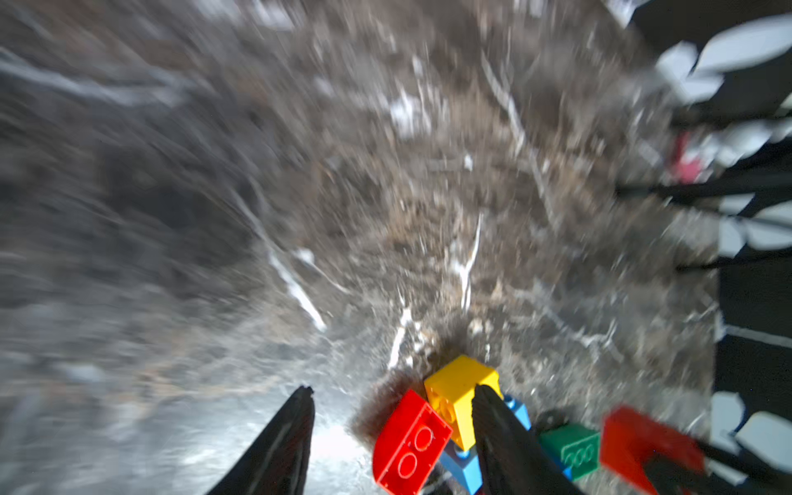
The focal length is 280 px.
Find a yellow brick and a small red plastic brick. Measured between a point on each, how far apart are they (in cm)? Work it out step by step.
Yellow brick: at (449, 385), depth ~ 18.5 cm
Small red plastic brick: at (416, 434), depth ~ 16.7 cm
Difference in the image plane ~ 3.0 cm
Depth difference = 18.5 - 16.7 = 1.8 cm
Straight-line distance = sqrt(difference in the image plane**2 + depth difference**2) = sqrt(3.0**2 + 1.8**2) = 3.5 cm
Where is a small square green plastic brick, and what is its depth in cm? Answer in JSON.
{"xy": [573, 442], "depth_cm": 24.7}
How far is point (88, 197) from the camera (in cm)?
11.6
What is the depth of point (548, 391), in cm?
26.6
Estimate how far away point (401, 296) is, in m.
0.189
